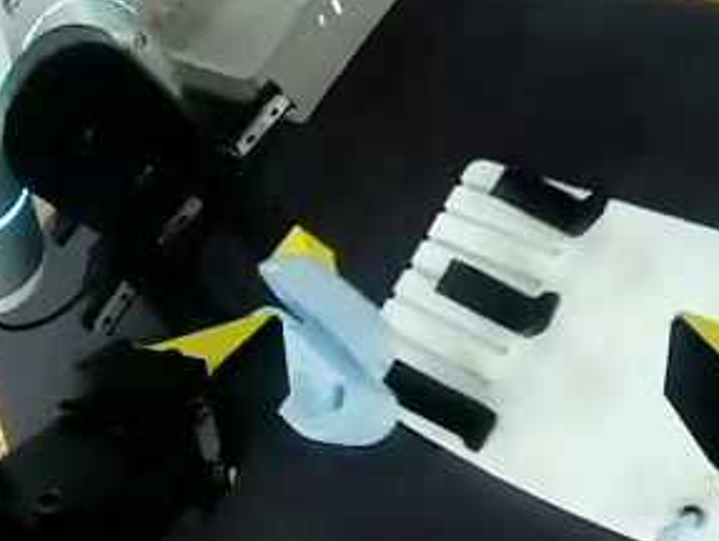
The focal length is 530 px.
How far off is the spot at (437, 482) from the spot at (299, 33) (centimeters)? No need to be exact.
It's about 32 cm.

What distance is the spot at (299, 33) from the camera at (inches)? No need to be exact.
Approximately 15 in.

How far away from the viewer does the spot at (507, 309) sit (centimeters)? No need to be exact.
Somewhere near 25 cm.

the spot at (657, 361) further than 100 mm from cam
yes

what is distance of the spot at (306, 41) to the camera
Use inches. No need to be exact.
I'd estimate 15 in.

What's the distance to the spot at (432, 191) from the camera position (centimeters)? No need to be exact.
Somewhere near 33 cm.

